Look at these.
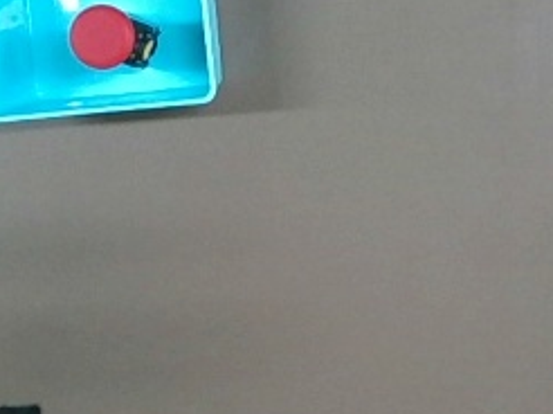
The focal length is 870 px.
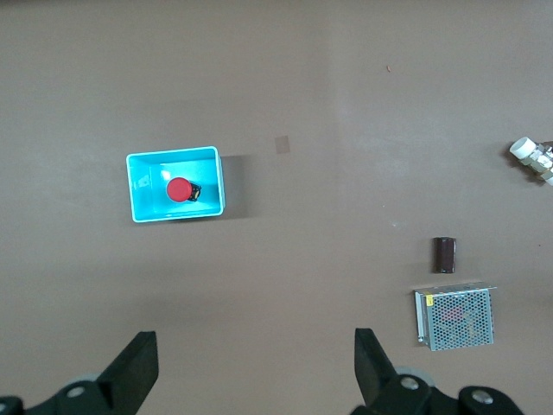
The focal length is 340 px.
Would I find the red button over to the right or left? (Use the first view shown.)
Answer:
left
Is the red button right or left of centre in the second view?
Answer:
left
